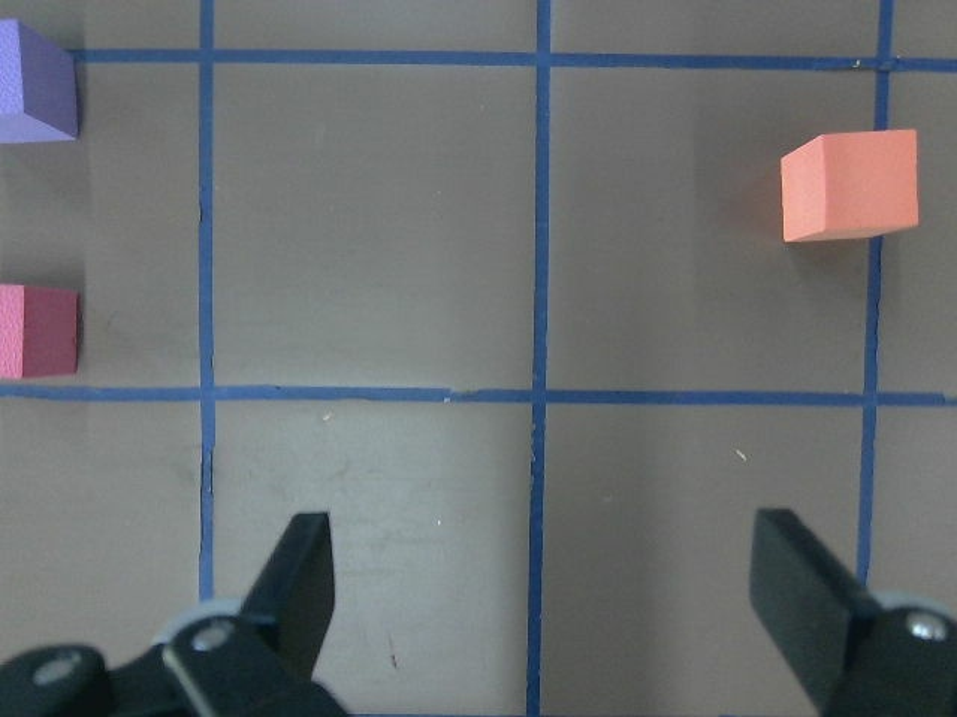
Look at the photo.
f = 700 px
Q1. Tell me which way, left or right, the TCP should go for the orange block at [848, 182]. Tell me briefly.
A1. The orange block at [848, 182]? right.

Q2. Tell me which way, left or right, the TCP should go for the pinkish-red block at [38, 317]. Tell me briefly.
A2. The pinkish-red block at [38, 317]? left.

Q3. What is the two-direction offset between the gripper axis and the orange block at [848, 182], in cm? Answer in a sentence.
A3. It's 20.7cm right and 8.7cm up.

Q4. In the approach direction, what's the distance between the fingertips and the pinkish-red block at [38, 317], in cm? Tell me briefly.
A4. 30.4cm from the fingertips.

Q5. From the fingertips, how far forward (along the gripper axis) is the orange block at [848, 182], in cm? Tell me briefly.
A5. Around 30.9cm forward.

